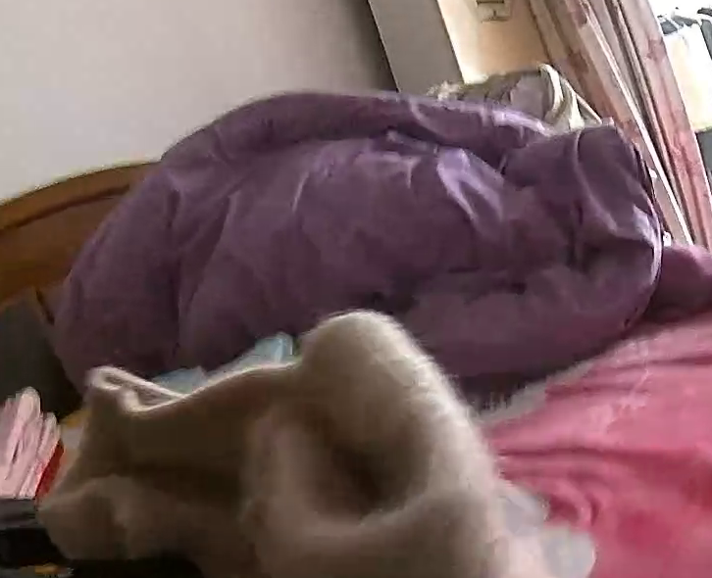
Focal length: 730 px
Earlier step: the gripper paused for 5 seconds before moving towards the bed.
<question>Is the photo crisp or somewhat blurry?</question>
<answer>Somewhat blurry</answer>
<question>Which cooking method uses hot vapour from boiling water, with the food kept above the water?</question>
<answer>Steaming</answer>
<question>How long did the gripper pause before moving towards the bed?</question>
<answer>5 seconds</answer>
<question>Could you check which is nearer to the camera, point (686, 35) or the purple duvet at pixel (378, 232)?</question>
<answer>The purple duvet at pixel (378, 232).</answer>
<question>distance camera point (688, 564)</question>
<answer>361 millimetres.</answer>
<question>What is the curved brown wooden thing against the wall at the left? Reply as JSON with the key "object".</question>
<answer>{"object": "headboard"}</answer>
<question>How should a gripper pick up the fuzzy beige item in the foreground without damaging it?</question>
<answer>Pinch a fold and lift gently</answer>
